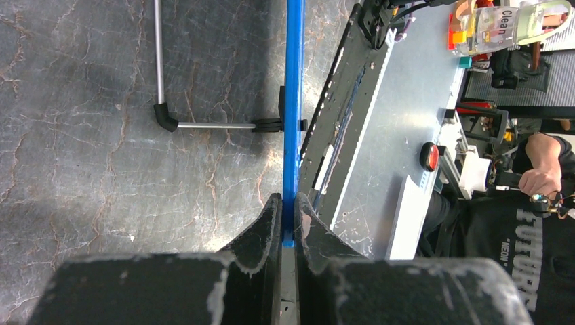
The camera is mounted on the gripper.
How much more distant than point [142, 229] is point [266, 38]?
6.7 cm.
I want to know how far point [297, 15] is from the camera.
11.7 cm.
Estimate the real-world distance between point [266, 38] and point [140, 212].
21.2 cm.
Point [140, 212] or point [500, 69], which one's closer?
Point [140, 212].
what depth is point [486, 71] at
398.9 cm.
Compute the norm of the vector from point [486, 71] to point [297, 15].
485.2 cm.
